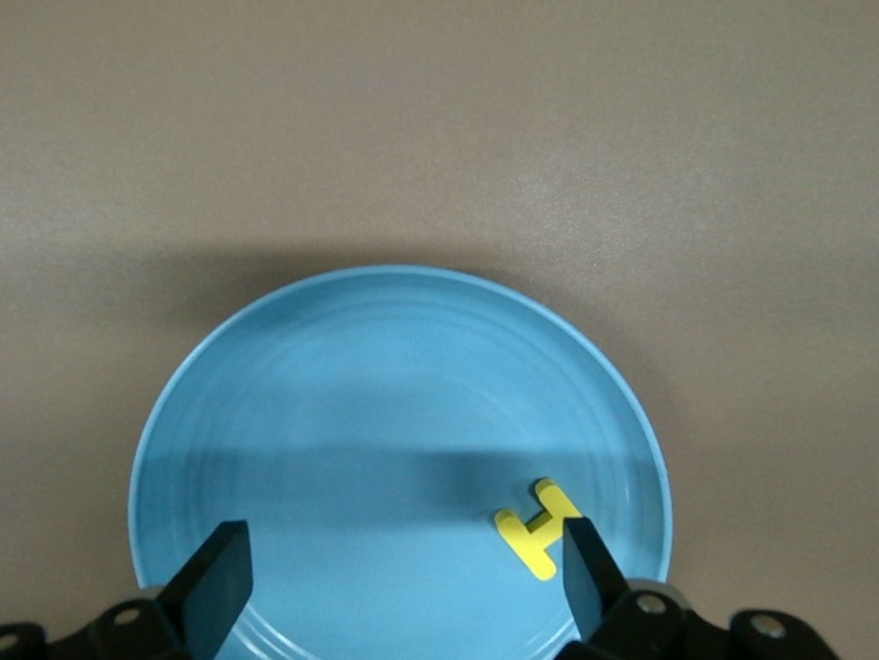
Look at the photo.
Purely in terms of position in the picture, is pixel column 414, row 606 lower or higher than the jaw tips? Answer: lower
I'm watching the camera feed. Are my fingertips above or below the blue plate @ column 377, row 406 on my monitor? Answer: below
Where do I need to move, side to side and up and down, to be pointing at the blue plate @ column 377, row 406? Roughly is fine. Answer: left 14 millimetres, up 26 millimetres
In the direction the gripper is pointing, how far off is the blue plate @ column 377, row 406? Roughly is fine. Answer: around 47 millimetres
